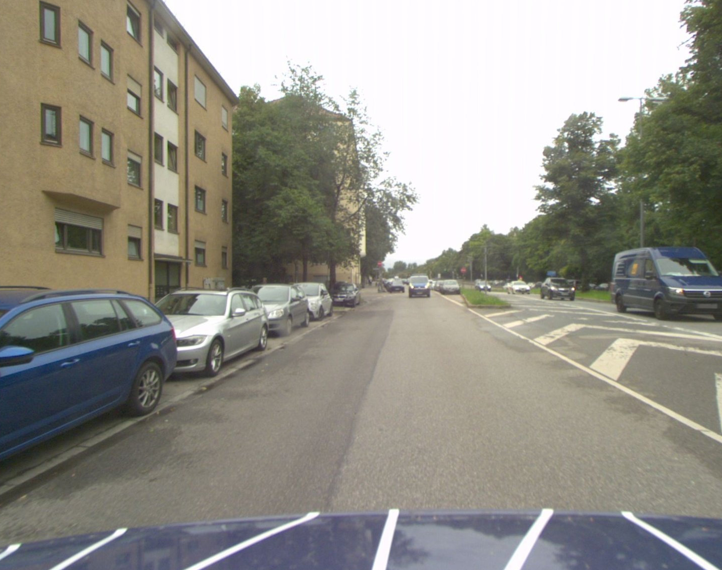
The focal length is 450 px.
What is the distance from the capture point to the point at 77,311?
492 centimetres

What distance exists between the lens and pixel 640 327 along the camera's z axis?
44.0ft

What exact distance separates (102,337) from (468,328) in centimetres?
1135

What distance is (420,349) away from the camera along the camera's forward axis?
10.8 meters

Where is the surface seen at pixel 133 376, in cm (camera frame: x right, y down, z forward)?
(-249, 101, 526)

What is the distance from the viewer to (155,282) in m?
19.2

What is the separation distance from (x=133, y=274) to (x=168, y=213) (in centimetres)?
419

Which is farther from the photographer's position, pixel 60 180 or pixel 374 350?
pixel 60 180

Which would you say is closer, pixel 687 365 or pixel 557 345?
pixel 687 365

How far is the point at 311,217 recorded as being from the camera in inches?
944

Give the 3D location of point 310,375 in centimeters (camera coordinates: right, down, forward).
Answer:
(-87, 163, 829)

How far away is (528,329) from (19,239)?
1421cm

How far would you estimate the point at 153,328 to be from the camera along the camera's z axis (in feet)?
20.1

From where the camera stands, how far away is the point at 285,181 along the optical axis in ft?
86.7

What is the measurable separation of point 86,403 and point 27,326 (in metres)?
0.90

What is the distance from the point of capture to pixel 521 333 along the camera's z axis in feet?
41.9

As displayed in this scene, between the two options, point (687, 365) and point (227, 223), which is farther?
point (227, 223)

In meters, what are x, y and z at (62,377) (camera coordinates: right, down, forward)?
(-2.62, 0.82, 4.27)

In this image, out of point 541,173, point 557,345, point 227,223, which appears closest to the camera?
point 557,345

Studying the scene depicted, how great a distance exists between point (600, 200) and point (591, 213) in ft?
16.1

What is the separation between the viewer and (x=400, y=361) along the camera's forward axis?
9.30 metres

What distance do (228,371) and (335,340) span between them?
4.39 m

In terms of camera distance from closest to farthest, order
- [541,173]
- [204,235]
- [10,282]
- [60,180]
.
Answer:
[10,282] < [60,180] < [204,235] < [541,173]
